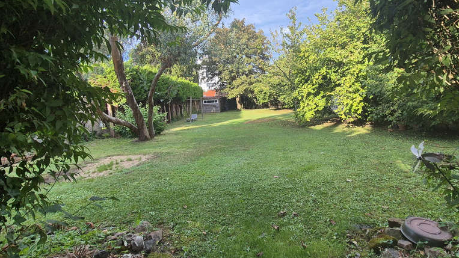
| length of the round manhole cover (cm) | 43 |
| distance from camera to the round manhole cover (cm) | 261 |
